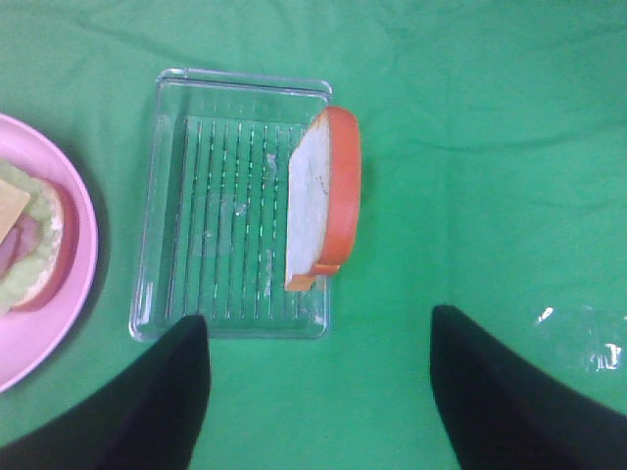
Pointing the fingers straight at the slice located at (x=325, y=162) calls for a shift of 0.4 in to the right and 0.0 in up.
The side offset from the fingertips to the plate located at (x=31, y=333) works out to 7.6 in to the left.
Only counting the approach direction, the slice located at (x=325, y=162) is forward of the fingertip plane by 7.0 in.
